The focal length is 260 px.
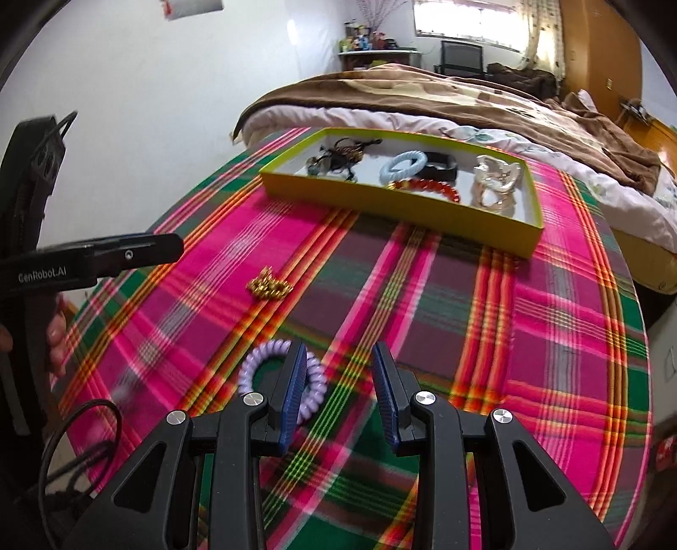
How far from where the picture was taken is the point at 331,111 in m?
0.656

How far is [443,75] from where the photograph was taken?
133.8 centimetres

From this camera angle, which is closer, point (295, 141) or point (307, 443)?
point (307, 443)

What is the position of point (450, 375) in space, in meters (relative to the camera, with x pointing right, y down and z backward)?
(0.065, 0.052, -0.131)

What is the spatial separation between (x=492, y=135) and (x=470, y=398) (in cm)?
67.0

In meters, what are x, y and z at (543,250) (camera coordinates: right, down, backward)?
(0.186, -0.030, -0.179)

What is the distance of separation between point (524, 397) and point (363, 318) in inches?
4.54

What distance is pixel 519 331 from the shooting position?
0.139 metres

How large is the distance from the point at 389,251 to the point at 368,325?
0.067 m

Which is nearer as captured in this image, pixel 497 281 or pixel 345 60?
pixel 497 281

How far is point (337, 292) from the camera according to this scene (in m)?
0.181

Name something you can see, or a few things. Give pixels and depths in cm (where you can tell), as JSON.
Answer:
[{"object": "lilac spiral hair tie", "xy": [317, 384]}, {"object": "yellow-green tray", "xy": [381, 200], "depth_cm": 21.0}, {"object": "light blue coil tie", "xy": [403, 166]}, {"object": "red bead bracelet", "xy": [432, 186]}]

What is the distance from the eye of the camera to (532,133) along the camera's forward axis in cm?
53.1

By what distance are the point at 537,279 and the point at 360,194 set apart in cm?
16.6

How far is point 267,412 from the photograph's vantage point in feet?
0.249

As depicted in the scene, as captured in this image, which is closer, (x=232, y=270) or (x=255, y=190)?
(x=232, y=270)

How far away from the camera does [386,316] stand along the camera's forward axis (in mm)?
163

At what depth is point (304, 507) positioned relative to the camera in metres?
0.095
